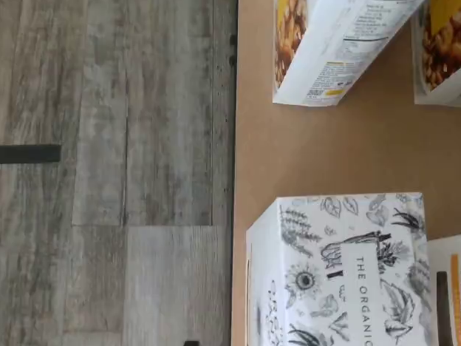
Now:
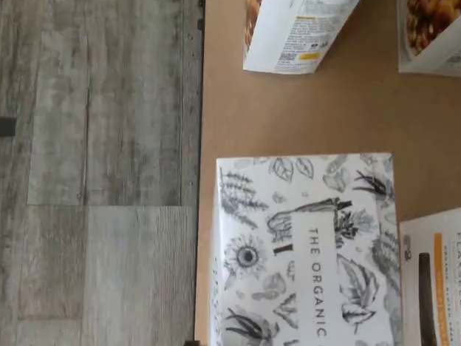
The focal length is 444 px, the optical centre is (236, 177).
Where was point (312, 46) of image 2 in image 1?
[338, 84]
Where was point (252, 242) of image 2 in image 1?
[308, 268]
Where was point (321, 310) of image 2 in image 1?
[368, 326]
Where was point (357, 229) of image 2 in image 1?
[395, 258]
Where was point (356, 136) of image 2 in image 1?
[377, 163]
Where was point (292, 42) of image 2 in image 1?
[320, 81]
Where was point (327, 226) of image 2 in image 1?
[371, 255]
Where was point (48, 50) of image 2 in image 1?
[90, 82]
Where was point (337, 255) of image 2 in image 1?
[381, 280]
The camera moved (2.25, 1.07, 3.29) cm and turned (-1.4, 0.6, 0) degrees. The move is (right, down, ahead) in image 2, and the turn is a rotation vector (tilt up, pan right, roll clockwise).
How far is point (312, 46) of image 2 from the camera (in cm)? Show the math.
Same point in image 1: (338, 84)
Lens distortion: small
With the camera's turn undone = (338, 84) rotated by (1.4, -0.6, 0) degrees = (334, 73)
Parallax in y = 73 − 46 = 27 px
Pixels from centre = 73 − 177 = -104 px
Depth = (focal length × move down − pixels from centre × move ahead) / parallax = (444 × 1.07 − (-104) × 3.29) / 27 = (475.08 − (-342.16)) / 27 = 817.24 / 27 = 30.3 cm
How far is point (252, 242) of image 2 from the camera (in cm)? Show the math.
Same point in image 1: (308, 268)
Lens distortion: small
With the camera's turn undone = (308, 268) rotated by (1.4, -0.6, 0) degrees = (303, 257)
Parallax in x = 303 − 252 = 51 px
Pixels from centre = 303 − 236 = 67 px
Depth = (focal length × move right − pixels from centre × move ahead) / parallax = (444 × 2.25 − 67 × 3.29) / 51 = (999 − 220.43) / 51 = 778.57 / 51 = 15.3 cm
